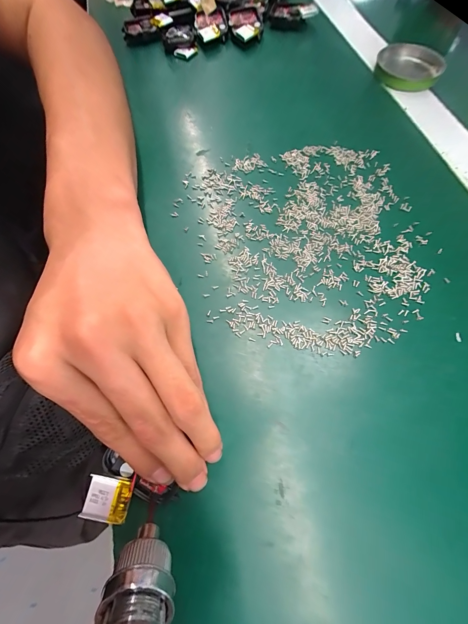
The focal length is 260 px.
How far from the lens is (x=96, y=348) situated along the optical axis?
0.329 ft

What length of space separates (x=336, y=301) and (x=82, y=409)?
0.158 meters

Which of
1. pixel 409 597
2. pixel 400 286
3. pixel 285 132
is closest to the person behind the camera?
pixel 400 286

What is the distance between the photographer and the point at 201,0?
0.304 metres

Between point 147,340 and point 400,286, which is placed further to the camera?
point 400,286

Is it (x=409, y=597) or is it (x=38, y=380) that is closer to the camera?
(x=38, y=380)

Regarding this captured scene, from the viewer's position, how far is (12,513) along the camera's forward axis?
24.5 centimetres

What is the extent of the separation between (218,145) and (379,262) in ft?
1.399

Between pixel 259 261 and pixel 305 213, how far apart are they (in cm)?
5.8

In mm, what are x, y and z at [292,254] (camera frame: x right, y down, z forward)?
(43, -43, 194)

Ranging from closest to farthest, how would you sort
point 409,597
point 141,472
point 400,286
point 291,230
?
1. point 141,472
2. point 400,286
3. point 291,230
4. point 409,597

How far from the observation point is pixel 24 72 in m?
0.210

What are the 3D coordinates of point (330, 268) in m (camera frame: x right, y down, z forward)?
(0.069, -0.031, 0.188)

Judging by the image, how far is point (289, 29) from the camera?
12.58 inches

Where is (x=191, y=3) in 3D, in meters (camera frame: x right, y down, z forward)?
(-0.051, -0.371, 0.314)

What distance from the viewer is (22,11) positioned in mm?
191

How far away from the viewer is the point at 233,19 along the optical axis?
307 mm

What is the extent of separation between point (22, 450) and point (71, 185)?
22.1 centimetres

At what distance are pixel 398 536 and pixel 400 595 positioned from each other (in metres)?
0.076

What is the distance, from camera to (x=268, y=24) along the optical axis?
11.98 inches

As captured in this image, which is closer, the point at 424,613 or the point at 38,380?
the point at 38,380

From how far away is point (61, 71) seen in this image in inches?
7.32

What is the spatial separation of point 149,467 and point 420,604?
57.3cm
